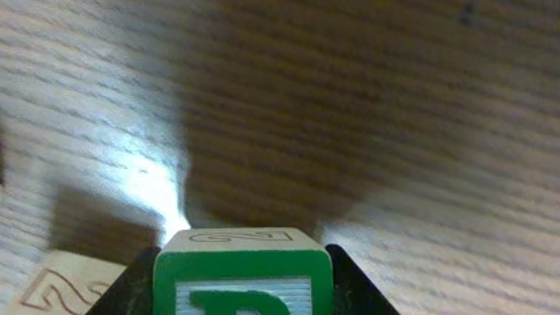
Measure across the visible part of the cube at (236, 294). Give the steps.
Real size ≈ 3.0 cm
Endpoints: (154, 294), (332, 294)
Size in the image = 332 - 154 = 178 px
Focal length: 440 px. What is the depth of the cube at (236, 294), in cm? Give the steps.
Distance from the camera = focal length × real size / size in the image = 440 × 3.0 / 178 = 7.4 cm
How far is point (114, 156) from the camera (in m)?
0.105
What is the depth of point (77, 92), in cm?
10.1
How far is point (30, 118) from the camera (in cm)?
10.4
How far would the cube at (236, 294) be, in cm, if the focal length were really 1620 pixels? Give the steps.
Distance from the camera = focal length × real size / size in the image = 1620 × 3.0 / 178 = 27.3 cm
